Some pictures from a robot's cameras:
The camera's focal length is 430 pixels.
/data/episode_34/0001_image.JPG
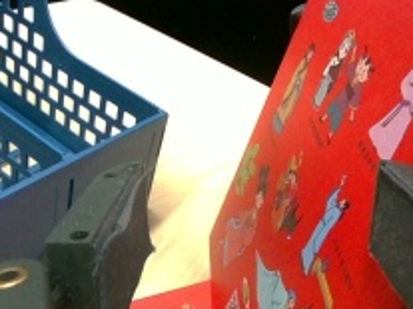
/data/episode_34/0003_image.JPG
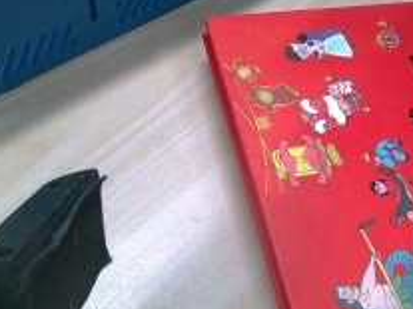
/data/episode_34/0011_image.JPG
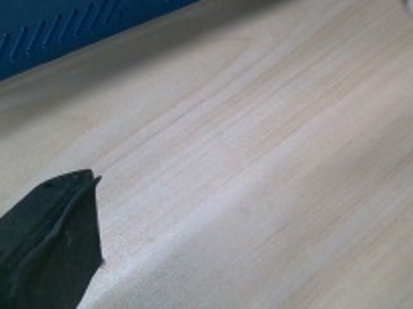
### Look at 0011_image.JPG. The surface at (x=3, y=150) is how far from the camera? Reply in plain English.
15.0 cm, roughly.

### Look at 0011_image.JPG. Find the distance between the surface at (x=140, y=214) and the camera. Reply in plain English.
The camera is 14.5 cm from the surface at (x=140, y=214).

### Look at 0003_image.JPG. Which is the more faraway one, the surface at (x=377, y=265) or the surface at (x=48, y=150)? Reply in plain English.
The more distant is the surface at (x=48, y=150).

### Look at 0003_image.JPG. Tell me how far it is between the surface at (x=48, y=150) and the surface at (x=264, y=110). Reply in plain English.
approx 8.6 cm

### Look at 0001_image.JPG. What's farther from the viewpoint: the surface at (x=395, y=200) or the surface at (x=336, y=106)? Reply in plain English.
The surface at (x=336, y=106) is more distant.

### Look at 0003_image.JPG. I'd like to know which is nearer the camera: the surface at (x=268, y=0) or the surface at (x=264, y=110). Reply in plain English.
The surface at (x=264, y=110) is closer to the camera.

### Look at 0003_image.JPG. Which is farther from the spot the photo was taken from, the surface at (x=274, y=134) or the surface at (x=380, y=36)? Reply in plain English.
Farther: the surface at (x=380, y=36)

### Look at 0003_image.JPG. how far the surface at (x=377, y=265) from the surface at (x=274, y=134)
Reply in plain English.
About 5.8 cm apart.

